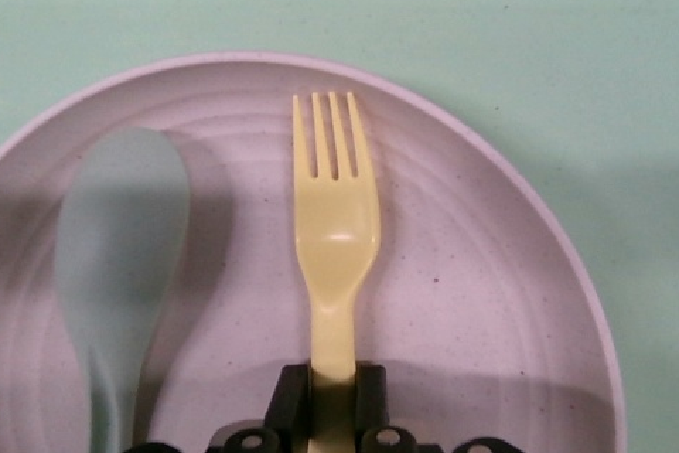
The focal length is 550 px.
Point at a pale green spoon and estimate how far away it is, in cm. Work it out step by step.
Position in the image: (119, 252)
Edges: (56, 282), (160, 309)
Apparent size = sqrt((160 - 56)**2 + (309 - 282)**2) = 107 px
Physical size ~ 2.8 cm
Distance from the camera = focal length * physical size / apparent size = 550 * 2.8 / 107 = 14.4 cm
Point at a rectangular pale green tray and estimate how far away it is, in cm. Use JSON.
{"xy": [651, 79], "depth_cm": 15.9}
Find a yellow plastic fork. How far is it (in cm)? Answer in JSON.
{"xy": [333, 217], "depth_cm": 15.1}
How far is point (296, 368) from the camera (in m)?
0.16
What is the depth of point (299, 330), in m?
0.16
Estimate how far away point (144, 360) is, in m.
0.17
